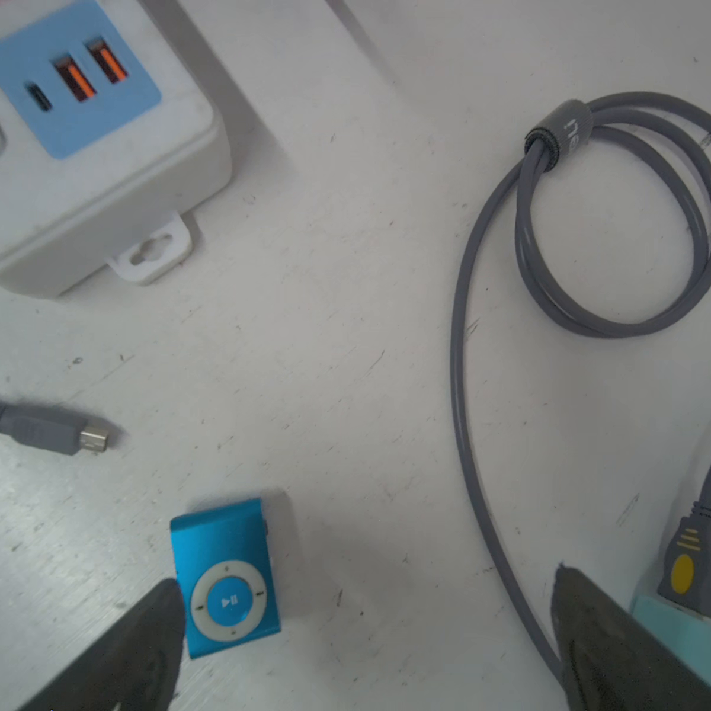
The axial distance from the jaws to the pale teal block at (704, 653) is 0.026 m.
Relative to the gripper, the pale teal block at (704, 653) is on the right.
To aim directly at the pale teal block at (704, 653), the end effector must shift, in its own camera frame, down.
